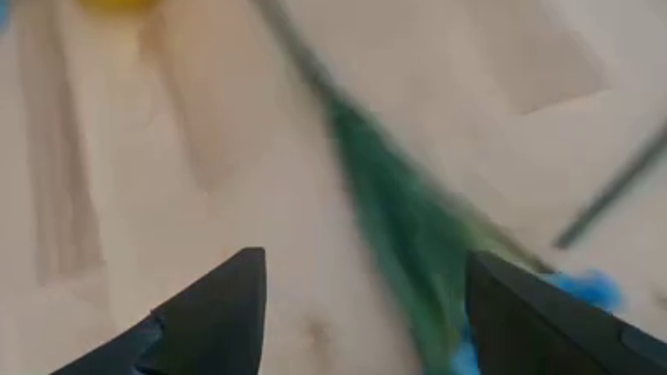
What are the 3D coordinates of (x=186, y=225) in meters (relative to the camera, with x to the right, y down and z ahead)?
(-0.062, 0.016, 0.227)

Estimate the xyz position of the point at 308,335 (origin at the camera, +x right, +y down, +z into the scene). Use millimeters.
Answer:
(-10, 56, 208)

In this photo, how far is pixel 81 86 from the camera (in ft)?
0.845

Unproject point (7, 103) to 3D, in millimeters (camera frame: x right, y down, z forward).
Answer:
(-156, -40, 254)

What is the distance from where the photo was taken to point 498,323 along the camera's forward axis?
91 millimetres

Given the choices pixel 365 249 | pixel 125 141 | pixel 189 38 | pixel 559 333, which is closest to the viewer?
pixel 559 333

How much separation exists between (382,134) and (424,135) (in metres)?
0.019

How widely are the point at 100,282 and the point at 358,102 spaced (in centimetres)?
13.5

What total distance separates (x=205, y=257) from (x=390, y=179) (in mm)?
82

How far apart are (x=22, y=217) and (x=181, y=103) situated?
84 millimetres

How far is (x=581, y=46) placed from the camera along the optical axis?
0.853 feet

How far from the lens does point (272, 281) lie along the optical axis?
0.711ft

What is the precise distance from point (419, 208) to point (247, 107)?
0.092 m

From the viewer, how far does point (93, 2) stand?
261 mm

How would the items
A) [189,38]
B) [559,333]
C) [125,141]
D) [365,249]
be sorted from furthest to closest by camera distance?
1. [189,38]
2. [125,141]
3. [365,249]
4. [559,333]

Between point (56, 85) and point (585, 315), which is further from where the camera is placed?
point (56, 85)

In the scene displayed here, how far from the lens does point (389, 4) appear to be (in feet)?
0.897

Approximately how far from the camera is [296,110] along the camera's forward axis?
24.9 centimetres

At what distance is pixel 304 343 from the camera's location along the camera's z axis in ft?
0.678

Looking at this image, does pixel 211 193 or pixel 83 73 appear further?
pixel 83 73

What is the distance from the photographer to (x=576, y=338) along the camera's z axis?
7.1 centimetres

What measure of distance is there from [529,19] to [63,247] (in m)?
0.239

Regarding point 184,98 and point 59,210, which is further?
point 184,98
